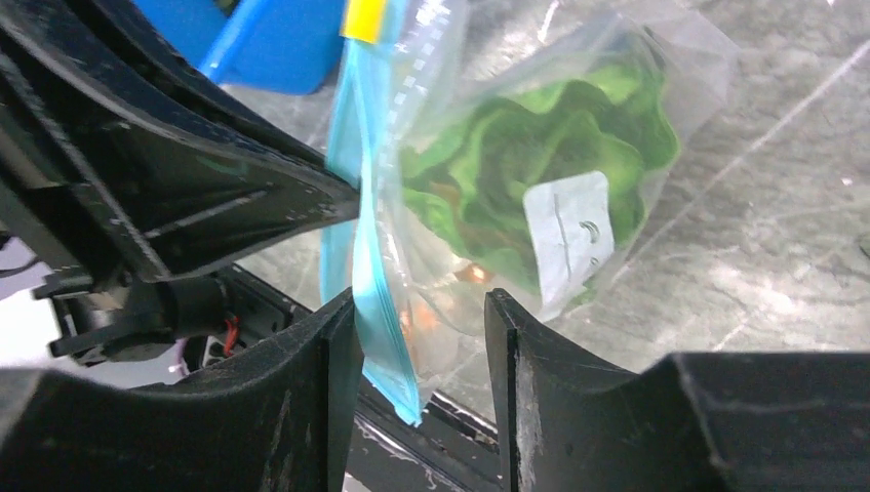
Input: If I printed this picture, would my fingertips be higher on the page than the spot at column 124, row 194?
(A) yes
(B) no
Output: B
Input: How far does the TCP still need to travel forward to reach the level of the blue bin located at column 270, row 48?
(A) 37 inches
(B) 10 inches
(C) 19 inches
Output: B
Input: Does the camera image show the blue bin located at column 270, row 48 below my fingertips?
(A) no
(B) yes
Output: A
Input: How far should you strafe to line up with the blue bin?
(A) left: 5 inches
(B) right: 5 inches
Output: A
